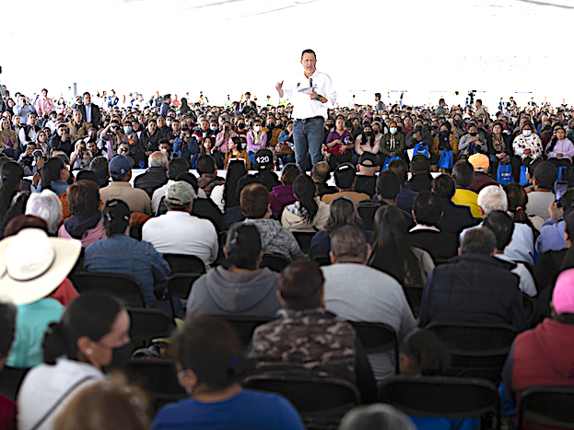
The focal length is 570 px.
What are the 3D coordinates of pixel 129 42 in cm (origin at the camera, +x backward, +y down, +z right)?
(-2992, -905, -827)

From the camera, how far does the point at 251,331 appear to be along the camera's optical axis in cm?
262

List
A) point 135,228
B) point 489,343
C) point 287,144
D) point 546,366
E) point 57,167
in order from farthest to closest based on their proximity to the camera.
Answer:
point 287,144 > point 57,167 > point 135,228 > point 489,343 > point 546,366

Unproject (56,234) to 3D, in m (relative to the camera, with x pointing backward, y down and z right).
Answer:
(-4.27, 0.14, -1.72)

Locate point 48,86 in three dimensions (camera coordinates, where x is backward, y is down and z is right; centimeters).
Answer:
(-2877, -649, -1200)

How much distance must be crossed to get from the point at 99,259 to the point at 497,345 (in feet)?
7.32

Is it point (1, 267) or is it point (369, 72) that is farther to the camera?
point (369, 72)

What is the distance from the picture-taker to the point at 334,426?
2035 mm

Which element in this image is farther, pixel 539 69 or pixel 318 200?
pixel 539 69

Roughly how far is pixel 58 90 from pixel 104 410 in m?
30.9

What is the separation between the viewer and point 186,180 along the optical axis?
200 inches

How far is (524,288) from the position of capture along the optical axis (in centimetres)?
326

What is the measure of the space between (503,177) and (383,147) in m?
2.82

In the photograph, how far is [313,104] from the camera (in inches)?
309

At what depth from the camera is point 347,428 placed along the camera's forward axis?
1.04 metres

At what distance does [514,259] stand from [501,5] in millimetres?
24170

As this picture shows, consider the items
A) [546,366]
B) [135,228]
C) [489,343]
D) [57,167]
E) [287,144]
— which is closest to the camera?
[546,366]

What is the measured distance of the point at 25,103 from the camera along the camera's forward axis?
649 inches

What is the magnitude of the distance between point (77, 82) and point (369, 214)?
28.2 metres

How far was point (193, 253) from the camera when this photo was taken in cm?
400

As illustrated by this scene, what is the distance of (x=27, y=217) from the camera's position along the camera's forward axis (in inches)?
131

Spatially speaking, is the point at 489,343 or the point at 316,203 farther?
the point at 316,203

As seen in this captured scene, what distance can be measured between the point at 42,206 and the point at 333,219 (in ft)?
6.91
